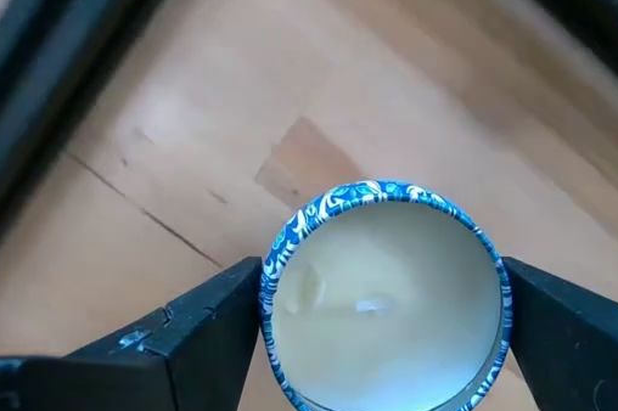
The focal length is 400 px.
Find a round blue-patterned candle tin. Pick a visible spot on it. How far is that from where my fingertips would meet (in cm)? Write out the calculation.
Where the fingertips would meet: at (378, 280), depth ~ 11.0 cm
Round blue-patterned candle tin: at (386, 298), depth ~ 10.2 cm
Ahead = object depth - fingertip depth = 10.2 - 11.0 = -0.8 cm
Right of the fingertips ~ 0.1 cm
Down from the fingertips ~ 0.4 cm
Distance = sqrt(ahead**2 + right**2 + down**2) = sqrt((-0.8)**2 + 0.1**2 + 0.4**2) = 0.9 cm
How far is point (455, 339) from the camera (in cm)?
10.0
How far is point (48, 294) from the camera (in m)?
0.123
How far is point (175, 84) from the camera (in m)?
0.115
